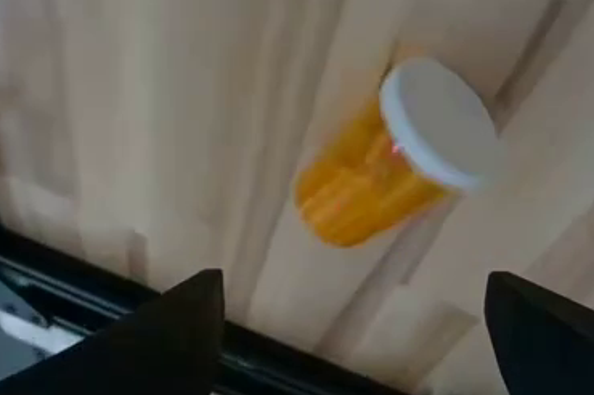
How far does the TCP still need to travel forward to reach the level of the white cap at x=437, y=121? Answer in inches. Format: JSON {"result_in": 2.5}
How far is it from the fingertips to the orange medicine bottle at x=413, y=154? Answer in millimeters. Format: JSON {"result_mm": 61}
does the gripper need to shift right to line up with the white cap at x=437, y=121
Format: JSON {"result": true}
